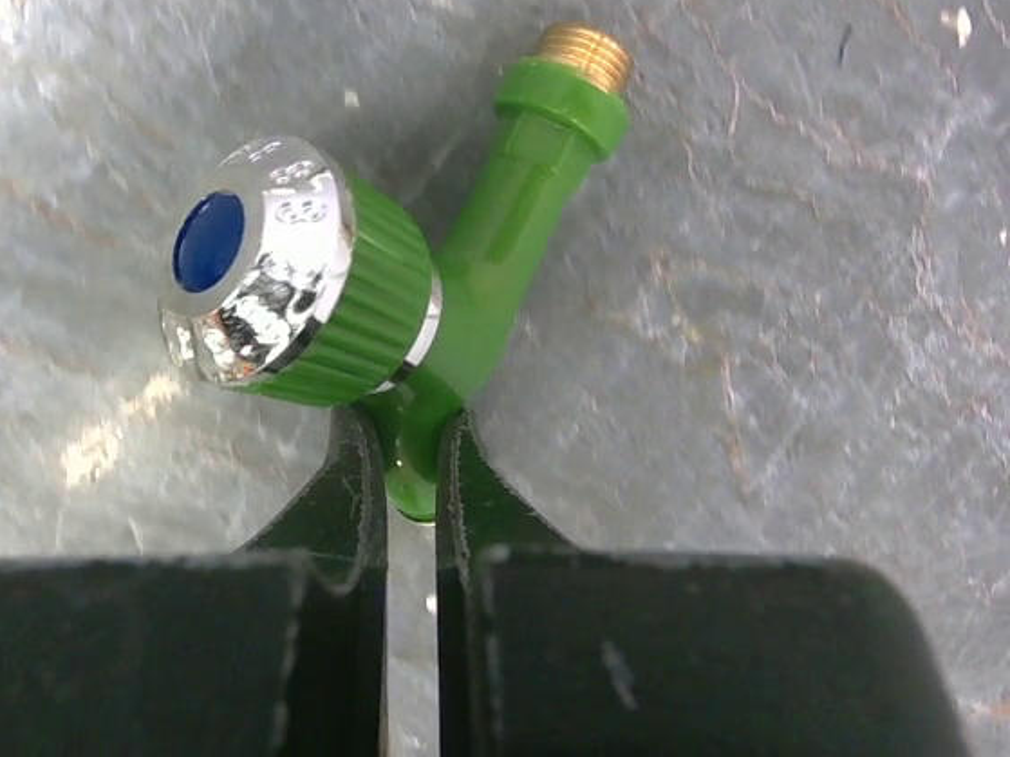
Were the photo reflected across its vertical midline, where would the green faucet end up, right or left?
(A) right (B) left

(A) right

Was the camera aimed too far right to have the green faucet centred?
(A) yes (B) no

(A) yes

